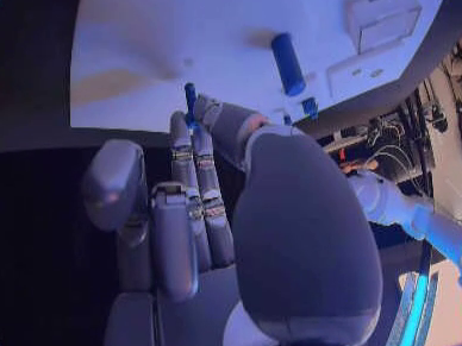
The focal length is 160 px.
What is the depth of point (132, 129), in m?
0.18
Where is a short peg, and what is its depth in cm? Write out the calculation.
Pixel: (287, 63)
Edges: (279, 33), (297, 95)
Span in pixels = sqrt((297 - 279)^2 + (95 - 33)^2) = 65 px
Real span ≈ 4.3 cm
Depth = focal length * real span / span in pixels = 160 * 4.3 / 65 = 10.6 cm
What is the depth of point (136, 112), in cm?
14.8
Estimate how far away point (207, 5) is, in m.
0.08
